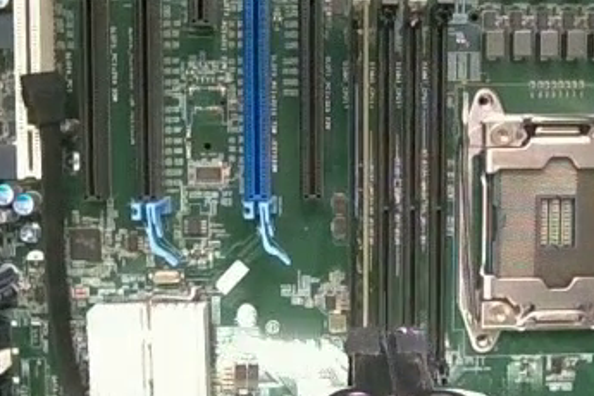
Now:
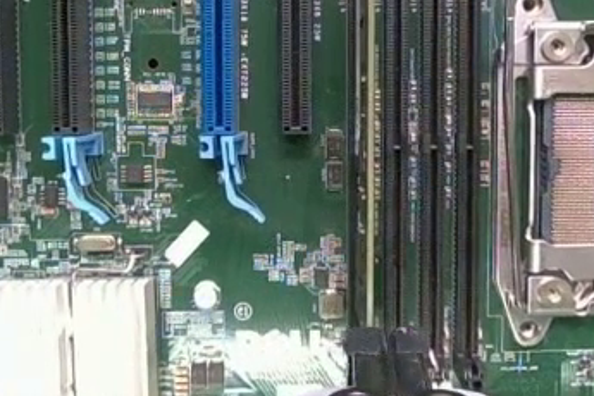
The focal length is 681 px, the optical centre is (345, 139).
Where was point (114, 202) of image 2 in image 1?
[179, 247]
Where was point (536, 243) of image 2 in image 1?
[487, 277]
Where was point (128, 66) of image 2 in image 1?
[189, 148]
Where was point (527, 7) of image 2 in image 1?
[482, 104]
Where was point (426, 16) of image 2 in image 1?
[407, 111]
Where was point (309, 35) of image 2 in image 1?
[321, 125]
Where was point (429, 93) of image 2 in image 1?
[409, 167]
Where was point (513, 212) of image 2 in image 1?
[471, 254]
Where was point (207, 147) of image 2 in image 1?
[249, 210]
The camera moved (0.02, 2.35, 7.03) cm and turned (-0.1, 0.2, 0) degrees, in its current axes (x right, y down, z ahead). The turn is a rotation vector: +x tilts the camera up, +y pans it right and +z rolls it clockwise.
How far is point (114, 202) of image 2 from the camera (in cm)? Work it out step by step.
Match in image 1: (179, 247)
Lens distortion: small
Without the rotation = (179, 247) rotated by (0.1, -0.2, 0) degrees = (177, 246)
Disparity in x = 177 - 114 = 63 px
Pixels from centre = 177 - 345 = -168 px
Depth = (focal length · move right - pixels from centre · move ahead) / disparity = (681 · 0.02 - (-168) · 7.03) / 63 = (13.62 - (-1181.04)) / 63 = 1194.66 / 63 = 19.0 cm
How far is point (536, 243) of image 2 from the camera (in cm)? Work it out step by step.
Match in image 1: (487, 277)
Lens distortion: small
Without the rotation = (487, 277) rotated by (0.1, -0.2, 0) degrees = (484, 276)
Disparity in x = 484 - 536 = -52 px
Pixels from centre = 484 - 345 = 139 px
Depth = (focal length · move right - pixels from centre · move ahead) / disparity = (681 · 0.02 - 139 · 7.03) / (-52) = (13.62 - 977.17) / (-52) = -963.55 / (-52) = 18.5 cm
